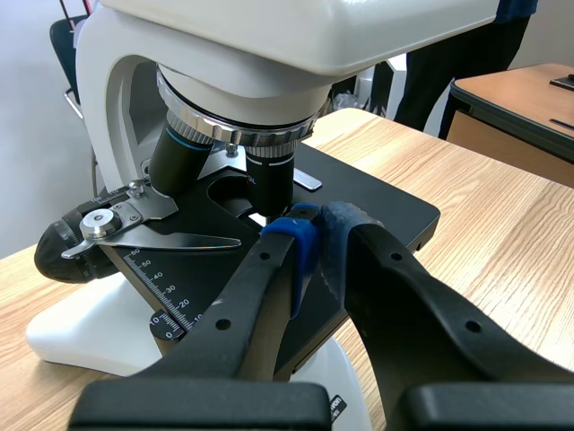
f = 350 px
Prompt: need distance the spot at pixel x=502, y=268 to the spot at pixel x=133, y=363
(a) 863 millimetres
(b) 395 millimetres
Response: b

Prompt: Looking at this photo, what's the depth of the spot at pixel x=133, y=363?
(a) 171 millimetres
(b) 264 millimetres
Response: b

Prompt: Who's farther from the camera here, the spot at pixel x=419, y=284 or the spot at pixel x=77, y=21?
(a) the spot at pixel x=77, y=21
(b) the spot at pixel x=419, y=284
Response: a

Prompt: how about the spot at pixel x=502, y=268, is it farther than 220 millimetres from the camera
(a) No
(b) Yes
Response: b

